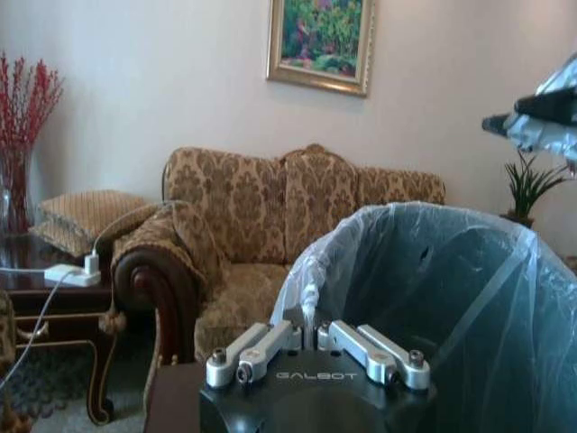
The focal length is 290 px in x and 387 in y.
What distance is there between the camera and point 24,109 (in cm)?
167.3

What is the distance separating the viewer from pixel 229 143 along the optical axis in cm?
212.7

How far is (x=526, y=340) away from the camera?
0.874 ft

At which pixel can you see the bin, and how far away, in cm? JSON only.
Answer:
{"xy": [450, 298], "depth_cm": 30.1}

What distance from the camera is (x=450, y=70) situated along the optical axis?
2553 millimetres

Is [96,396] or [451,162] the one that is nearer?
[96,396]

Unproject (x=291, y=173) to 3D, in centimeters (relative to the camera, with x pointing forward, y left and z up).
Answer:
(201.8, -0.4, 21.9)

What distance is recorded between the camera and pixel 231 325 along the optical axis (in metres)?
1.282

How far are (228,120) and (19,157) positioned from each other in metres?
1.203

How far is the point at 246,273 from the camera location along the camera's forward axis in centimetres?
168.3

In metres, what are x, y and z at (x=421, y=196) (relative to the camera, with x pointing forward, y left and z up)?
(2.043, -0.913, 0.103)

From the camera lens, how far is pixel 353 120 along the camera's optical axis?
238.4 cm

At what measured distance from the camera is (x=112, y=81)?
1881 mm

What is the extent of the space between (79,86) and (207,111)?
778 millimetres

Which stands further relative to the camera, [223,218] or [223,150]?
[223,150]

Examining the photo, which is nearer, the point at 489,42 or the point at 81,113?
the point at 81,113

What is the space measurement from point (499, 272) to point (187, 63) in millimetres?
2106

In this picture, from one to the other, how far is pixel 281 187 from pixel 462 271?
5.653 feet
